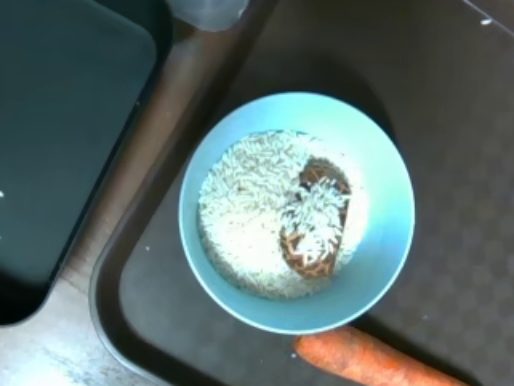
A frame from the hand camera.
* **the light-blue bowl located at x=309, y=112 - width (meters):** 0.12
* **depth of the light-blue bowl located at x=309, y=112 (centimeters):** 28
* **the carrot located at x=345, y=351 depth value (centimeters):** 28
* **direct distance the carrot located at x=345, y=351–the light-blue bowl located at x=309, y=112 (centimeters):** 13
